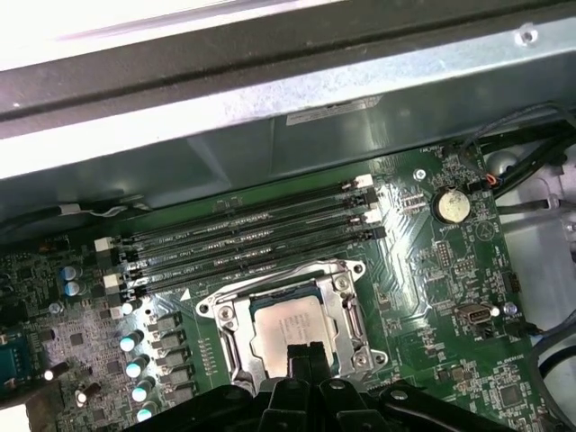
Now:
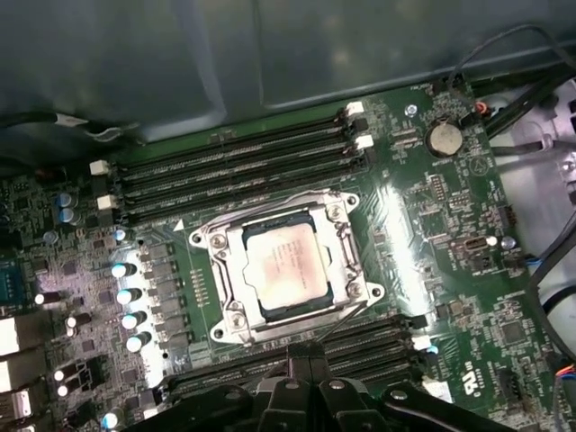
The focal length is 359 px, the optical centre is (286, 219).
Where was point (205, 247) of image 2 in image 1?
[212, 317]
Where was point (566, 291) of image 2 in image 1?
[563, 352]
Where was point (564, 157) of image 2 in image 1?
[569, 216]
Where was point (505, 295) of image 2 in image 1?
[504, 359]
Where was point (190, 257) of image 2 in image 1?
[197, 327]
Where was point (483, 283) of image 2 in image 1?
[484, 348]
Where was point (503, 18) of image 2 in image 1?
[520, 103]
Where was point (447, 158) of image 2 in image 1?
[454, 224]
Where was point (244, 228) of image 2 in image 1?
[251, 298]
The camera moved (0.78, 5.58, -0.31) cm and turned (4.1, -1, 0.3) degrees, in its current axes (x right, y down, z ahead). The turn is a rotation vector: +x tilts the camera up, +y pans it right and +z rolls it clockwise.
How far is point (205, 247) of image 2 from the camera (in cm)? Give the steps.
In image 1: (212, 317)
Lens distortion: small
With the camera's turn undone = (212, 317) rotated by (-4.1, 1, -0.3) degrees = (218, 345)
Shift in y = 345 − 247 = 98 px
Pixels from centre = 345 − 219 = 126 px
Depth = (focal length × move down − pixels from centre × move ahead) ÷ shift = (359 × 5.58 − 126 × (-0.31)) ÷ 98 = (2003.22 − (-39.06)) ÷ 98 = 2042.28 ÷ 98 = 20.8 cm
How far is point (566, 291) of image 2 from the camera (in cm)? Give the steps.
In image 1: (563, 352)
Lens distortion: small
With the camera's turn undone = (563, 352) rotated by (-4.1, 1, -0.3) degrees = (583, 383)
Shift in y = 383 − 291 = 92 px
Pixels from centre = 383 − 219 = 164 px
Depth = (focal length × move down − pixels from centre × move ahead) ÷ shift = (359 × 5.58 − 164 × (-0.31)) ÷ 92 = (2003.22 − (-50.84)) ÷ 92 = 2054.06 ÷ 92 = 22.3 cm
